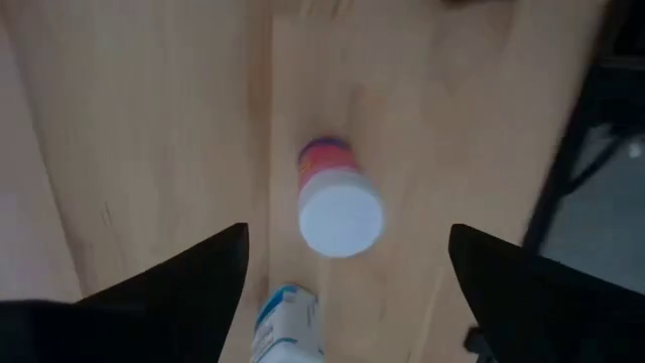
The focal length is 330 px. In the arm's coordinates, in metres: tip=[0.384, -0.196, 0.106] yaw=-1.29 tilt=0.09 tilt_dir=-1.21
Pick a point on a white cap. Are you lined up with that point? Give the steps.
White cap: pixel (341, 210)
Going straight down, the gripper lands at: (340, 201)
Gap right in the picture ≈ 0.001 m
Gap up in the picture ≈ -0.004 m
Picture right, in the arm's axes = (cos(yaw), sin(yaw)) = (cos(-1.29), sin(-1.29)) = (0.277, -0.961)
Picture up, in the arm's axes = (-sin(yaw), cos(yaw)) = (0.961, 0.277)
Move = gap right · picture right + gap up · picture up = 0.001 · (0.277, -0.961) + (-0.004) · (0.961, 0.277) = (-0.004, -0.002) m
Goal = tip + move = (0.384, -0.196) + (-0.004, -0.002) = (0.380, -0.198) m
Length of the move = √((-0.004)² + (-0.002)²) = 0.004 m
Lined up (within 0.02 m)? 0.004 < 0.02, so yes
